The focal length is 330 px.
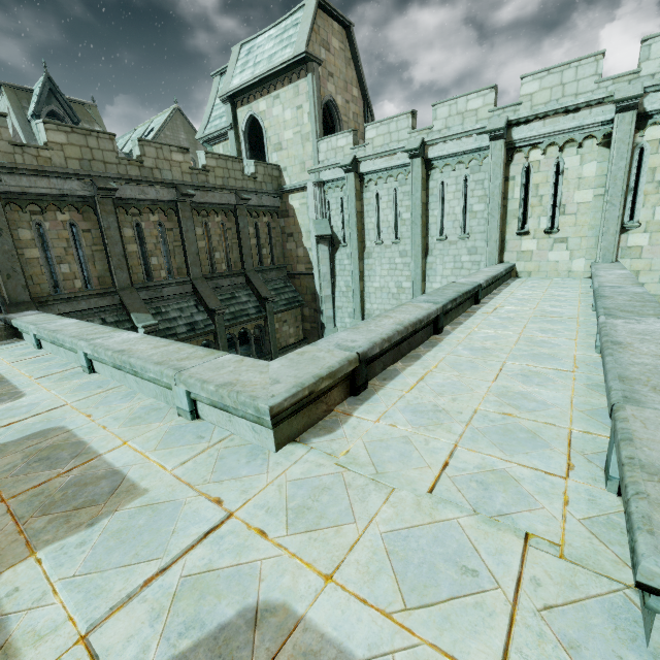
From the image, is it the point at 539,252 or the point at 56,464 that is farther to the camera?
the point at 539,252

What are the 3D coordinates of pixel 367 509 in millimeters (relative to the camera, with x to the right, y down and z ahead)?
(281, 1343, 2463)

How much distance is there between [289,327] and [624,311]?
1619cm

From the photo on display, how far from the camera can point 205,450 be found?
3.35m

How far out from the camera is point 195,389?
12.0 feet

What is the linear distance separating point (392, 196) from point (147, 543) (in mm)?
16261

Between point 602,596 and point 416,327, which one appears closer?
point 602,596

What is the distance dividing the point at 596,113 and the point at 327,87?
12.9 m

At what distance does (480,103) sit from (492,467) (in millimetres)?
14654

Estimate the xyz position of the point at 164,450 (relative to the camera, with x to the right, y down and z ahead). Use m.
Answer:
(-1.70, 1.23, 3.39)

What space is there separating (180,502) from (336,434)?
1.54 m

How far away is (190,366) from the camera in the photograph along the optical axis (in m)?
4.06

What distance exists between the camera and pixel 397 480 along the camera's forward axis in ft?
8.93

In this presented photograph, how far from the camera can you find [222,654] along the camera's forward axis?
1658 millimetres

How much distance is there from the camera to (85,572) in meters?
2.12

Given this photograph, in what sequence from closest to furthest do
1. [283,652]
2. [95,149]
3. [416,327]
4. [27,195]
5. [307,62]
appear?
1. [283,652]
2. [416,327]
3. [27,195]
4. [95,149]
5. [307,62]

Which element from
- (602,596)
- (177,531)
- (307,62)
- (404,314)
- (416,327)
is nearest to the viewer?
(602,596)

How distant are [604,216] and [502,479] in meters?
12.6

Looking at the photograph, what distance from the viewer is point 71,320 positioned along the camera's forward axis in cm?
792

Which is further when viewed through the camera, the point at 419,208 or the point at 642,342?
the point at 419,208

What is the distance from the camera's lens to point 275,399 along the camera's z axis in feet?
9.95

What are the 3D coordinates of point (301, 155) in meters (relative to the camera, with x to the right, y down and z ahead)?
(-1.55, -9.58, 18.09)

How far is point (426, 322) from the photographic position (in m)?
6.12
